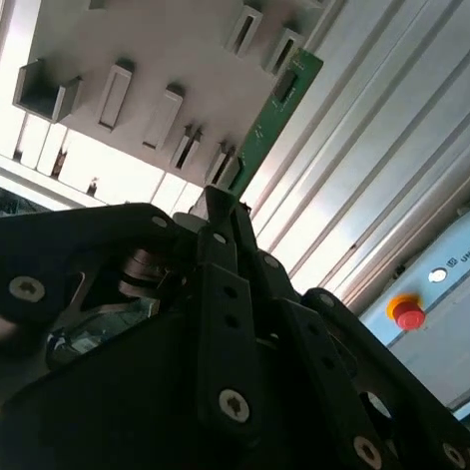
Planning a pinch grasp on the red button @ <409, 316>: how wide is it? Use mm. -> about 28 mm
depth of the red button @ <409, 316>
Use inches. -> about 15.8 in
